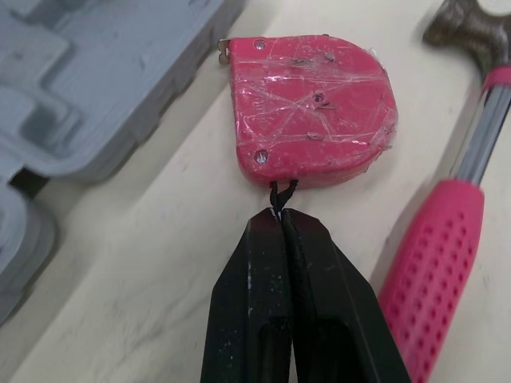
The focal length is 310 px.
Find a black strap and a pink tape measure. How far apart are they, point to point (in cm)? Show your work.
Black strap: pixel (279, 199), depth ≈ 10.3 cm
Pink tape measure: pixel (314, 103), depth ≈ 10.4 cm
Difference in the image plane ≈ 3.4 cm
Depth difference = 10.4 − 10.3 = 0.1 cm
Total distance = √(difference in the image plane² + depth difference²) = √(3.4² + 0.1²) = 3.4 cm
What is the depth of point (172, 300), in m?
0.10
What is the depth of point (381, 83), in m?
0.11
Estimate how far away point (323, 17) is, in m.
0.13
